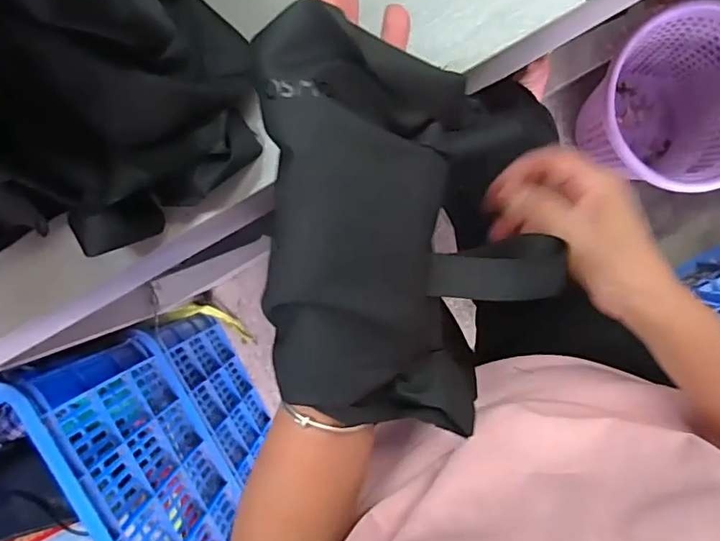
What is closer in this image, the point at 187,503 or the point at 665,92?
the point at 187,503

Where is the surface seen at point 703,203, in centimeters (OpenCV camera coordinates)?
(67.6, -13.1, 103.1)

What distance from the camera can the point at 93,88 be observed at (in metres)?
0.335

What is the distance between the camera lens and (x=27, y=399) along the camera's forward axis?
0.585m

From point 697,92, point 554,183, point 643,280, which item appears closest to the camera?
point 643,280

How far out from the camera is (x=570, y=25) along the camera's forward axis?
438 mm

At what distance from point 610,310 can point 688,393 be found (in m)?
0.079

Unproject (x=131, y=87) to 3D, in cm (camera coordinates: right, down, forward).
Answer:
(-13.8, -11.1, 33.6)

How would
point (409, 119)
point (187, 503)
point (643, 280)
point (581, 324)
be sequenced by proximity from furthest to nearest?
point (187, 503), point (581, 324), point (643, 280), point (409, 119)

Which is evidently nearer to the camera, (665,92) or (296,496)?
(296,496)

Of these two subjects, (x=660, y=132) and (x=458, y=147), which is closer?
(x=458, y=147)

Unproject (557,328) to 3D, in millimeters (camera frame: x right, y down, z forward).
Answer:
(190, 56, 506)

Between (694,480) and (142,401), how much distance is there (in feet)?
2.300

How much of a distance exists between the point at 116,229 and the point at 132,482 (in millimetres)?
455

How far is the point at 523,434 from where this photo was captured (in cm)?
34.7

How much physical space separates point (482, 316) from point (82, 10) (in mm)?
430

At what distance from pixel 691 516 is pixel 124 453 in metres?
0.644

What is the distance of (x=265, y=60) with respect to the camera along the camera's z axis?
24.4 cm

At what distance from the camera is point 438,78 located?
25.4cm

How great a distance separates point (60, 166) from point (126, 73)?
0.074 meters

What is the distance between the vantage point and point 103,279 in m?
0.418

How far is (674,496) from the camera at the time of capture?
10.40 inches

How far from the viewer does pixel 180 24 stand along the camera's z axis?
0.354m
